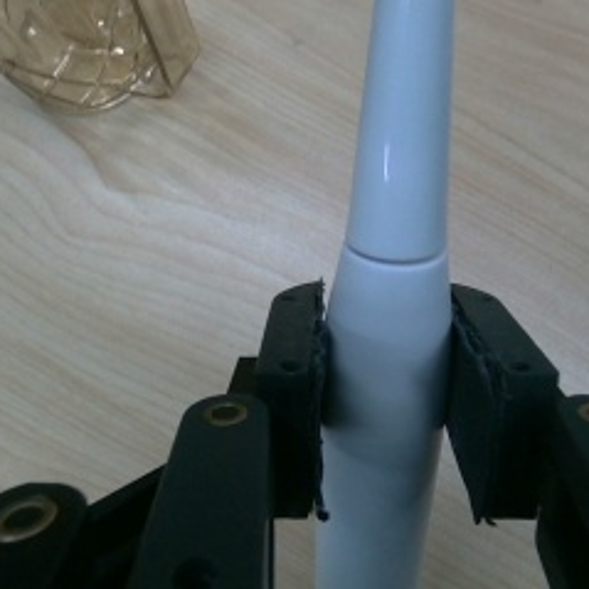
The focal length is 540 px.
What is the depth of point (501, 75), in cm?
22.6
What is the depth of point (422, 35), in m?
0.07
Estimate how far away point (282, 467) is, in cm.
7.8
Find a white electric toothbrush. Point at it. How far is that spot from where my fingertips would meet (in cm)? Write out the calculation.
Where the fingertips would meet: at (376, 324), depth ~ 11.2 cm
White electric toothbrush: at (390, 289), depth ~ 8.2 cm
Ahead = object depth - fingertip depth = 8.2 - 11.2 = -3.0 cm
Right of the fingertips ~ 0.0 cm
Down from the fingertips ~ -0.7 cm
Total distance = sqrt(ahead**2 + right**2 + down**2) = sqrt((-3.0)**2 + 0.0**2 + (-0.7)**2) = 3.1 cm
